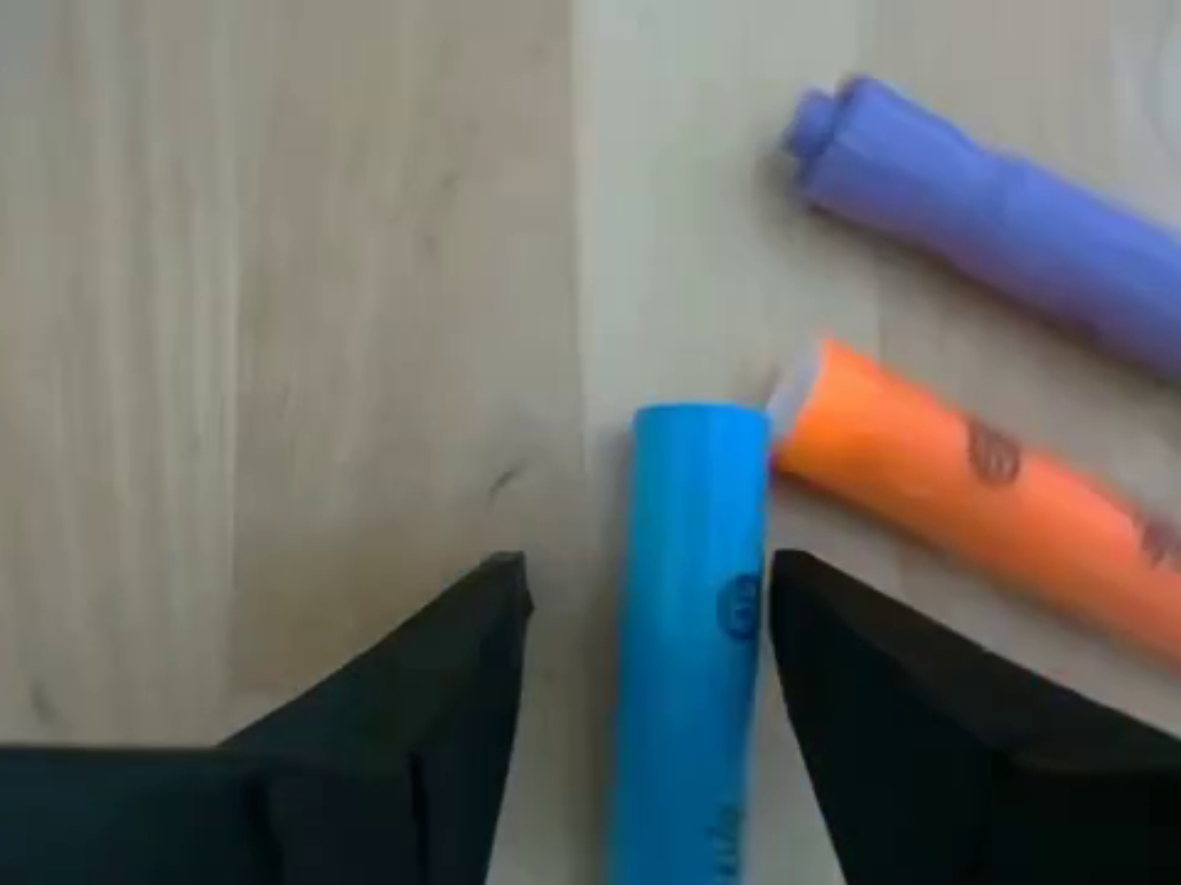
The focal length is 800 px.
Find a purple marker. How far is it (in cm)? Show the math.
Pixel: (1076, 249)
Endpoints: (1054, 317), (1110, 203)
Size in the image = √((1110 - 1054)² + (317 - 203)²) = 127 px
Actual size ≈ 1.5 cm
Depth = focal length · actual size / size in the image = 800 · 1.5 / 127 = 9.4 cm
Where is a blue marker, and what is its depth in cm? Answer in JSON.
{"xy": [695, 645], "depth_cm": 9.5}
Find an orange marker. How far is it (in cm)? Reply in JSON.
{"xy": [1027, 529], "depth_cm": 9.8}
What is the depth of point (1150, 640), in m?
0.103
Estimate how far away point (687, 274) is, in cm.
10.8
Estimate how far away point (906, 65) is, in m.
0.112
